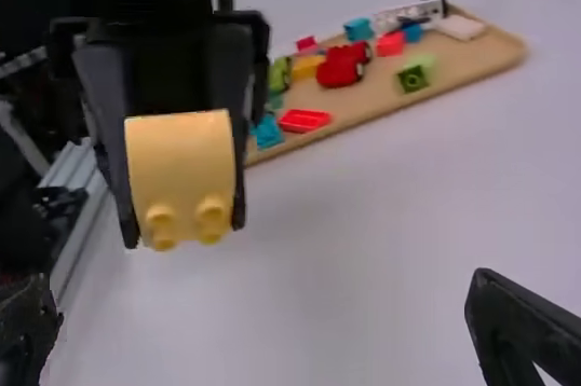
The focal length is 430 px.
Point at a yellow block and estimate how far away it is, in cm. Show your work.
Location: (179, 159)
Opposite edges: (176, 114), (189, 239)
Size in pixels = sqrt((189 - 176)^2 + (239 - 114)^2) = 126 px
Physical size: about 3.9 cm
Depth = focal length * physical size / size in pixels = 430 * 3.9 / 126 = 13.3 cm
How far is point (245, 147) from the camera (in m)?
0.159
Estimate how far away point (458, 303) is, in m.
0.274
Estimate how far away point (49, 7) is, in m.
0.238
